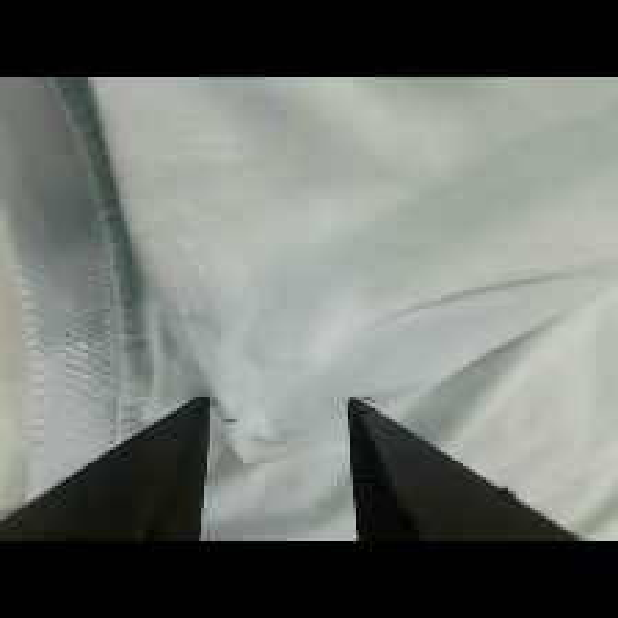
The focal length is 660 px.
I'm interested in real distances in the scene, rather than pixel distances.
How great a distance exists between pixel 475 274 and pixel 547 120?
55 millimetres

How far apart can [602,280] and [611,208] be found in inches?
1.13

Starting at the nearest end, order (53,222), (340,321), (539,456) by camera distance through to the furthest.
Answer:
(53,222)
(340,321)
(539,456)

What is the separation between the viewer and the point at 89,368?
184mm

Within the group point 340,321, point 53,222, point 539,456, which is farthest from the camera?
point 539,456

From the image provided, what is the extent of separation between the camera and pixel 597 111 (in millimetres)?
225

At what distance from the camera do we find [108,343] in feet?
0.60

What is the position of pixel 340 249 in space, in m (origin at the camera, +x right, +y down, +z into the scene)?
(0.016, -0.022, 0.203)

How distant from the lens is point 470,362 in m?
0.24

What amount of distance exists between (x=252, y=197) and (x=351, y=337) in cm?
6.0

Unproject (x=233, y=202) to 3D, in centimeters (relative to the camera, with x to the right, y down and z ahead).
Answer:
(-1.5, -3.2, 18.4)

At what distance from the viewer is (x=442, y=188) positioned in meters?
0.21

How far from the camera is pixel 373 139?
0.20 metres

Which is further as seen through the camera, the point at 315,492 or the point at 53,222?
the point at 315,492

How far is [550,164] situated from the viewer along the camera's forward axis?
226mm

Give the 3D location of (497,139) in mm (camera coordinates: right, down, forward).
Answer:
(67, -58, 212)

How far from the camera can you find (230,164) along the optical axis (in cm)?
17.9

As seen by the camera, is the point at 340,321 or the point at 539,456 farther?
the point at 539,456

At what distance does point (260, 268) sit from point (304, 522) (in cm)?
9.9

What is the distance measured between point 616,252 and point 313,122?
140mm

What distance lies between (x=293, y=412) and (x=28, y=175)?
0.11m

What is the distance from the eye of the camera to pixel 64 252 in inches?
6.71
